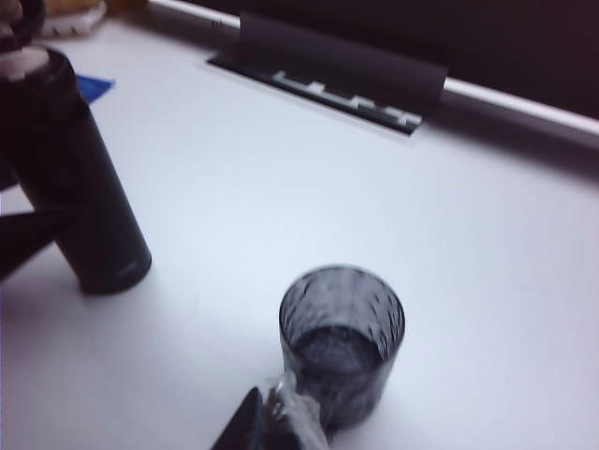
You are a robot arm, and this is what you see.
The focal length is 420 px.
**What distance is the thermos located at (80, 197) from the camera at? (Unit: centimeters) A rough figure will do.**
About 31 centimeters.

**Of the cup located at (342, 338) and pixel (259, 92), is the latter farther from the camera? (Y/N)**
Y.

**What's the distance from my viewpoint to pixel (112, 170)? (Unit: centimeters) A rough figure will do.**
About 32 centimeters.

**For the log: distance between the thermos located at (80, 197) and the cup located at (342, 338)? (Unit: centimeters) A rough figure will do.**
About 22 centimeters.

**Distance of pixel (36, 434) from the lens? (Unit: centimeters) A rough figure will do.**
About 30 centimeters.

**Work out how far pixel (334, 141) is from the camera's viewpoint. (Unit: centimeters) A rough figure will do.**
About 55 centimeters.

